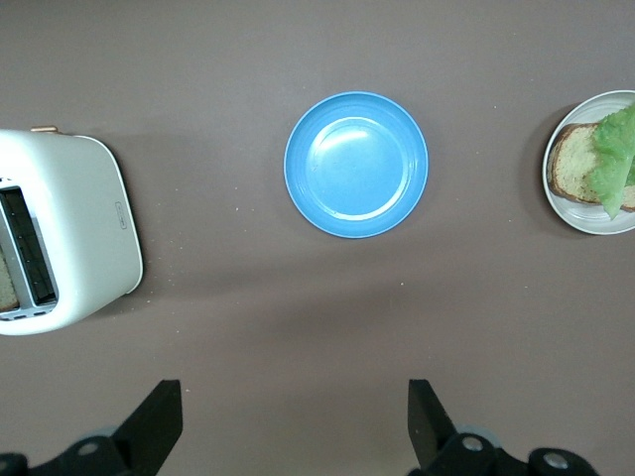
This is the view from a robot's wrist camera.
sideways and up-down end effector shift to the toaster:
left by 10 inches and up by 2 inches
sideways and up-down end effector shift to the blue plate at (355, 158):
right by 2 inches and up by 6 inches
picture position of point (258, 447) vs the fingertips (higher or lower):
lower
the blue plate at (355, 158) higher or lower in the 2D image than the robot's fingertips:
higher
